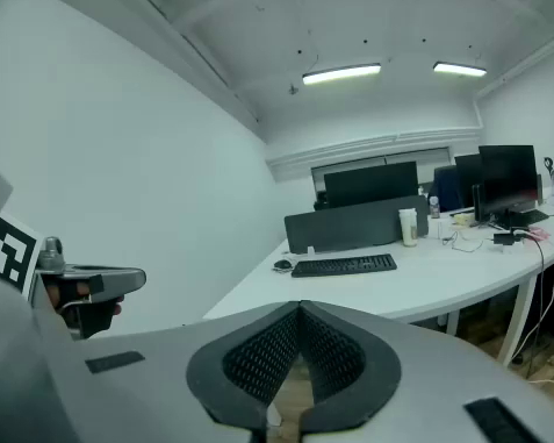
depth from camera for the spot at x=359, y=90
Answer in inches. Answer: 118.0 inches
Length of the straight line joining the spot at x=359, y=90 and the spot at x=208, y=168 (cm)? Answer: 361.0 centimetres
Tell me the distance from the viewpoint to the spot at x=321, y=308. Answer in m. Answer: 0.095 metres
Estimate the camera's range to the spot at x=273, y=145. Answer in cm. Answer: 387.6 centimetres
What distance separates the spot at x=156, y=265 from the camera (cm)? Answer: 105.6 centimetres
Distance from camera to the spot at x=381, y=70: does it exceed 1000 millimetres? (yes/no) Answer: Yes
